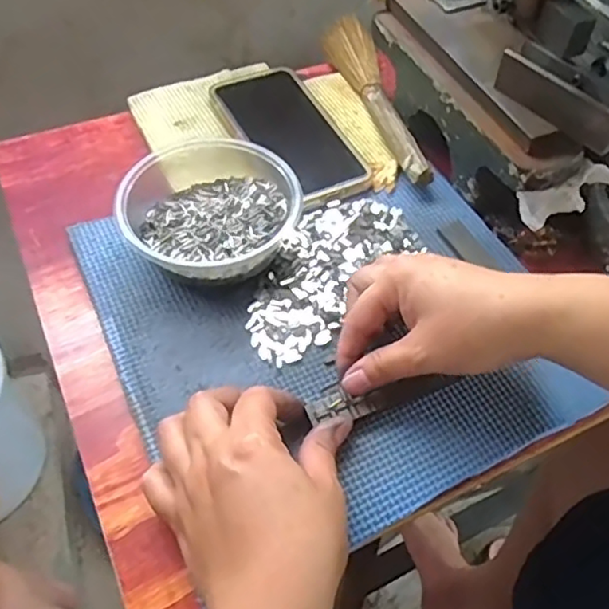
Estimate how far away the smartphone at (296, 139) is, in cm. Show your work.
Edge pixels: (242, 77), (343, 199)
Actual span parallel to the image plane ≈ 12.5 cm
Span in the image = √((343 - 242)² + (199 - 77)²) = 158 px
Focal length ≈ 630 px
Depth = focal length · actual span / span in the image = 630 · 12.5 / 158 = 49.8 cm
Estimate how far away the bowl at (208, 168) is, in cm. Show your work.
Edge pixels: (113, 209), (303, 209)
Actual span parallel to the image plane ≈ 12.7 cm
Span in the image = 303 - 113 = 190 px
Depth = focal length · actual span / span in the image = 630 · 12.7 / 190 = 42.1 cm
